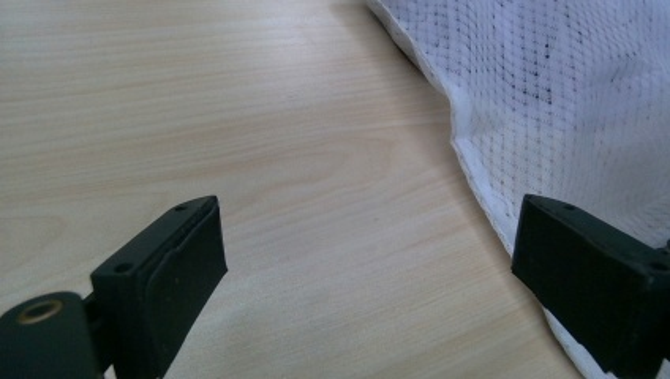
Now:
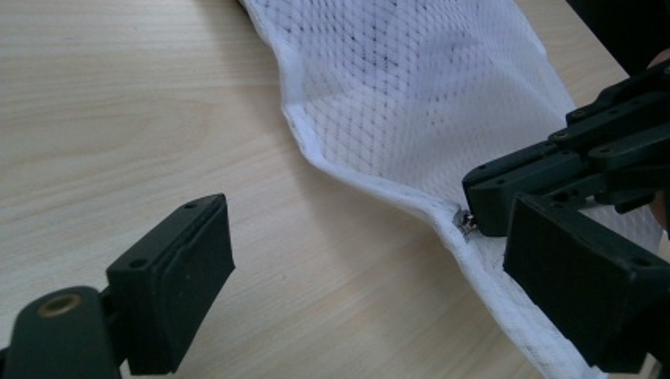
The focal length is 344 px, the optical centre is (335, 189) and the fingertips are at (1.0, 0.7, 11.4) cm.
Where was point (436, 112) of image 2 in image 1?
[603, 143]
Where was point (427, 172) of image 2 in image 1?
[598, 201]
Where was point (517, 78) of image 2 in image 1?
out of view
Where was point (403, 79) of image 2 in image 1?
[570, 110]
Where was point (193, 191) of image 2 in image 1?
[384, 214]
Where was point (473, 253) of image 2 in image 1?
out of view
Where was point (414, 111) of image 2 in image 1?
[581, 141]
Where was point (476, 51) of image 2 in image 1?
[650, 78]
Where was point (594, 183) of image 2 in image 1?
out of view
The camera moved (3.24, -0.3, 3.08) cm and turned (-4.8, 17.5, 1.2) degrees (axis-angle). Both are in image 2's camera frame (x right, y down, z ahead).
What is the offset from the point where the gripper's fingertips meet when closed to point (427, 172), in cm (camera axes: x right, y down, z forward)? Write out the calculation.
Same point in image 1: (598, 201)
Lens distortion: small
Corrected for the turn = (598, 201) rotated by (4.8, -17.5, -1.2) degrees = (460, 169)
Parallax in x = 460 − 427 = 33 px
Pixels from centre = 460 − 335 = 125 px
Depth = (focal length × move right − pixels from centre × move ahead) ÷ parallax = (344 × 3.24 − 125 × 3.08) ÷ 33 = (1114.56 − 385) ÷ 33 = 729.56 ÷ 33 = 22.1 cm
Right of the camera = (x − centre x) × depth ÷ focal length = (427 − 335) × 22.1 ÷ 344 = 5.9 cm
Down from the camera = (y − centre y) × depth ÷ focal length = (172 − 189) × 22.1 ÷ 344 = -1.1 cm
From the fingertips = (right, down, depth) − fingertips = (5.9, -1.1, 22.1) − (1.0, 0.7, 11.4) = (4.9, -1.8, 10.7) cm
Between the fingers? no
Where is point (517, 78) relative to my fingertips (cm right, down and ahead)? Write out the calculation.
Same point in image 1: out of view, so can't triangulate
Estimated depth ≈ 27.1 cm
Right of the camera ≈ 14.5 cm
Down from the camera ≈ -8.9 cm
From the fingertips = (right, down, depth) − fingertips = (14.5, -8.9, 27.1) − (1.0, 0.7, 11.4) = (13.5, -9.6, 15.7) cm
Between the fingers? no
